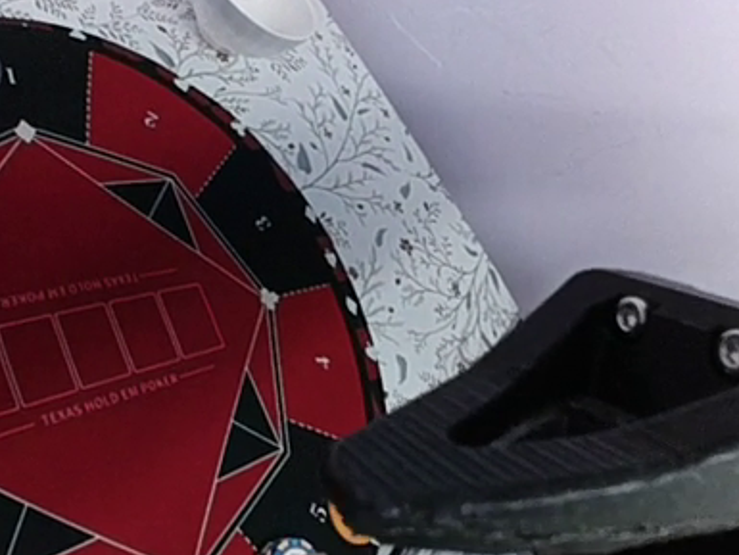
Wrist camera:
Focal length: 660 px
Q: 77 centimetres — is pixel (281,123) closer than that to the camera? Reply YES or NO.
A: YES
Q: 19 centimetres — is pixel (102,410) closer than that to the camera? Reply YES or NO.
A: NO
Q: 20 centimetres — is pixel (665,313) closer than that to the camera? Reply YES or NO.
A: YES
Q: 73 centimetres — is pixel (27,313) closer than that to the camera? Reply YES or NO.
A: YES
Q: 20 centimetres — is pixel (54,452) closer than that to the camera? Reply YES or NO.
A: NO
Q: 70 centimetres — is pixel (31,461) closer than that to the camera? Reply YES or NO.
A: YES
